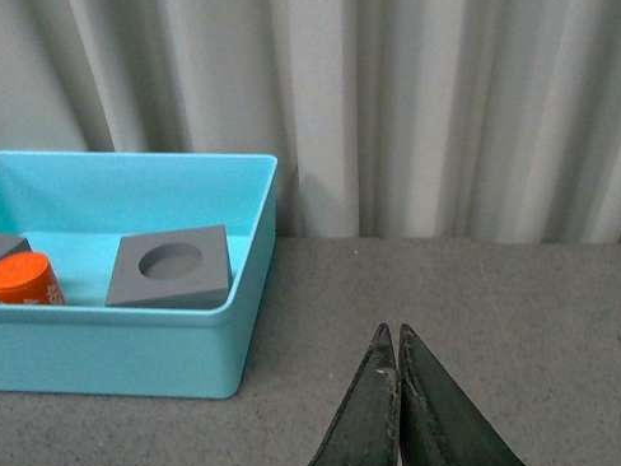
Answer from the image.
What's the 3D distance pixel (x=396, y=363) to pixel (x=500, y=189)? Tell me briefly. Straight line: 536 millimeters.
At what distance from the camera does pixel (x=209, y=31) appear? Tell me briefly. I'd say 481 millimeters.
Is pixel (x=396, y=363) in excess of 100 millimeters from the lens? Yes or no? no
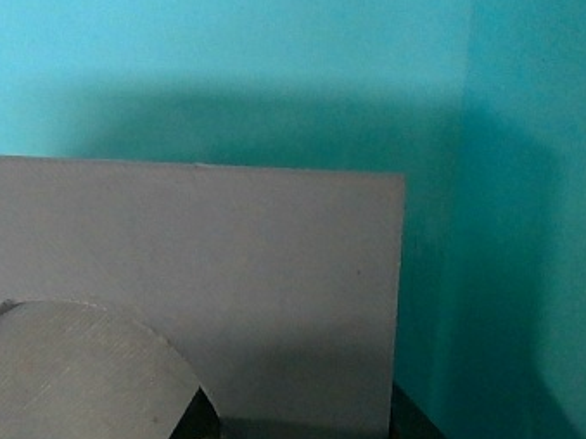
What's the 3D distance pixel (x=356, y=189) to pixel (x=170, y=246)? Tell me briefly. Straight line: 24 millimeters.
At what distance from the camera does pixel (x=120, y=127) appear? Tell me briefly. I'd say 191 millimeters.
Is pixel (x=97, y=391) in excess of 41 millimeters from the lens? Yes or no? yes
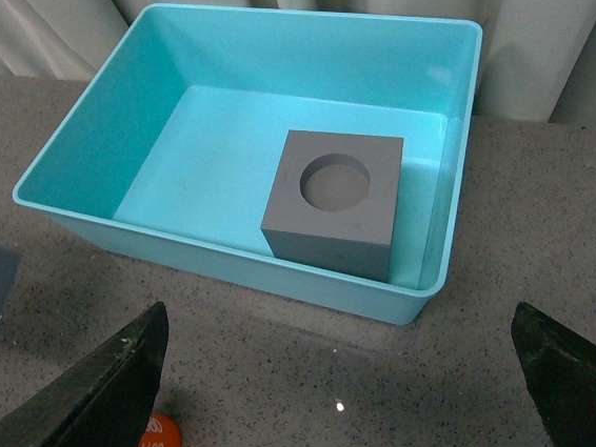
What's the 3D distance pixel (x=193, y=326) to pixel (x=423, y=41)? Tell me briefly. Straight line: 312 millimeters.
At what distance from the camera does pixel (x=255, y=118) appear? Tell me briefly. I'd say 452 millimeters.
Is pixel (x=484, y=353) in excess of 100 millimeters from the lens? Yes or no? yes
